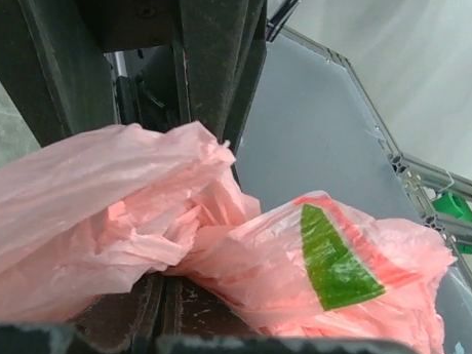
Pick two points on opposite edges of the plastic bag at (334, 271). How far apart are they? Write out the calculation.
True size ≈ 5.5 cm
Edge pixels: (195, 242), (435, 293)
Apparent size = √((435 − 195)² + (293 − 242)²) = 245 px
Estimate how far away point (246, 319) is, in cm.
9.0
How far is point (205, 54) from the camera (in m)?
0.097
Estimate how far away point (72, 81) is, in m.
0.111
